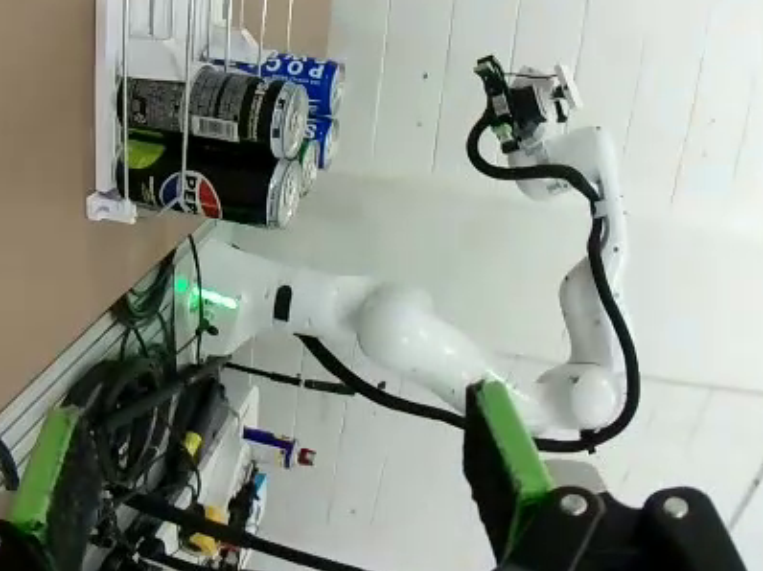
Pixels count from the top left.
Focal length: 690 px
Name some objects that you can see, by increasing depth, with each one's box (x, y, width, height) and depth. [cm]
- black soda can: [127, 67, 182, 92], 47.4 cm
- black soda can: [123, 130, 178, 98], 49.3 cm
- blue soda can: [230, 52, 113, 67], 61.2 cm

